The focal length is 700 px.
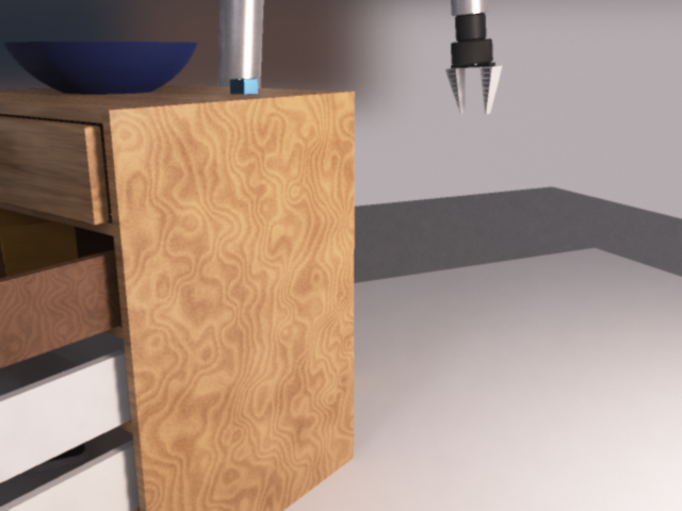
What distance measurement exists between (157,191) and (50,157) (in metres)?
0.08

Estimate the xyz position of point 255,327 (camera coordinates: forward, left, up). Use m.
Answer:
(0.631, 0.077, -0.065)

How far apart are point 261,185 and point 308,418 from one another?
258 millimetres

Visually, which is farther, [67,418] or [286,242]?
[286,242]

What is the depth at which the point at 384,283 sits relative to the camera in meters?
1.41

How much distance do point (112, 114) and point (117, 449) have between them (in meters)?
0.26

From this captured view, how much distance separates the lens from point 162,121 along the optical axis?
1.679 ft

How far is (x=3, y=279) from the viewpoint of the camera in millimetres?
455

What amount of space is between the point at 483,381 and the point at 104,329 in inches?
24.19

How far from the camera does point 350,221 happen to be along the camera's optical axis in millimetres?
721

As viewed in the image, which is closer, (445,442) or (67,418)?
(67,418)

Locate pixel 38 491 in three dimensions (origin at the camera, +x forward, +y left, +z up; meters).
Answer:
(0.502, 0.216, -0.169)

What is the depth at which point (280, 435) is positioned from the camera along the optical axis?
688mm

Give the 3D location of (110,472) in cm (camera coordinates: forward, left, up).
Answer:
(54.6, 18.0, -16.9)

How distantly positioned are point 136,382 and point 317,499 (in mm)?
284

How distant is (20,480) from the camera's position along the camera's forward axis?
60.7 cm

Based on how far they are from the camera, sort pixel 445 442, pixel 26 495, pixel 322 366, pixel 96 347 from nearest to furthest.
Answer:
1. pixel 26 495
2. pixel 96 347
3. pixel 322 366
4. pixel 445 442

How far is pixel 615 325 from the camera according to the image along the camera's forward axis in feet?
3.91

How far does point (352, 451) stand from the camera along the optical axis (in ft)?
2.63

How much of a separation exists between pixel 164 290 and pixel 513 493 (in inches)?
17.21

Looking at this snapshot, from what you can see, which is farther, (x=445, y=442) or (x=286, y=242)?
(x=445, y=442)

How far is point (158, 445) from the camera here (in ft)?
1.84

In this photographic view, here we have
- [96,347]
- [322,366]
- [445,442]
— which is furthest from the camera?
[445,442]
